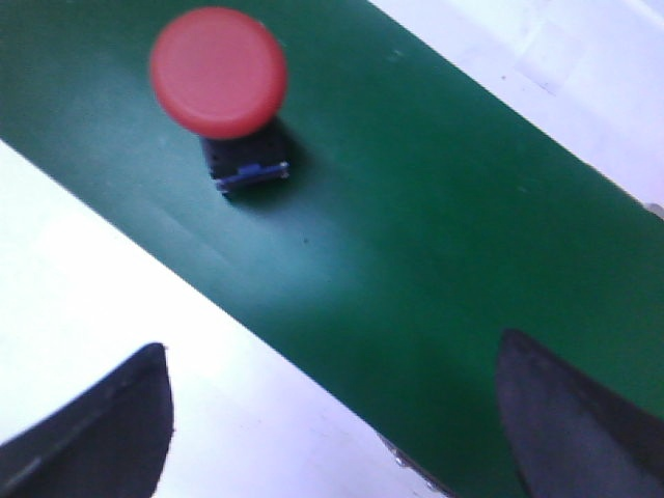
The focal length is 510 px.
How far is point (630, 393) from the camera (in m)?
0.22
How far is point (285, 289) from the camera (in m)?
0.21
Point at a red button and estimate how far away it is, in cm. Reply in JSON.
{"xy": [218, 64], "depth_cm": 13.8}
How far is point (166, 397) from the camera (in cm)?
11.1
